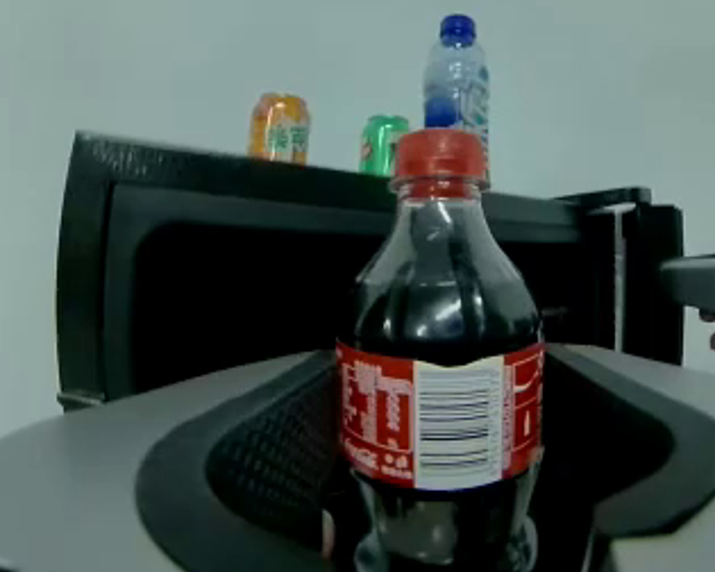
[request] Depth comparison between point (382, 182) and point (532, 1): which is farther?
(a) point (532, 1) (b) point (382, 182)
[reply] a
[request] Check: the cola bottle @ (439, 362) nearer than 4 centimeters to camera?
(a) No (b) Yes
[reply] a
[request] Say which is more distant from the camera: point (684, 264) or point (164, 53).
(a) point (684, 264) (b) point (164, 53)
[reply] b
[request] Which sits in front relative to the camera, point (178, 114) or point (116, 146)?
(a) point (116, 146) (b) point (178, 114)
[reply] a
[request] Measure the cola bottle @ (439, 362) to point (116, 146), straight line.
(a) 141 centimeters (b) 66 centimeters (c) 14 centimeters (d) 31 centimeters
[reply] c
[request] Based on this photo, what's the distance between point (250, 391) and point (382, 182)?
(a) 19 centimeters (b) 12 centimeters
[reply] b
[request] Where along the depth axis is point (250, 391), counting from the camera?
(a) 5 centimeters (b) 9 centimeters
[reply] b
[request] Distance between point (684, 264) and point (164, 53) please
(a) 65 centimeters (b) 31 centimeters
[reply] a
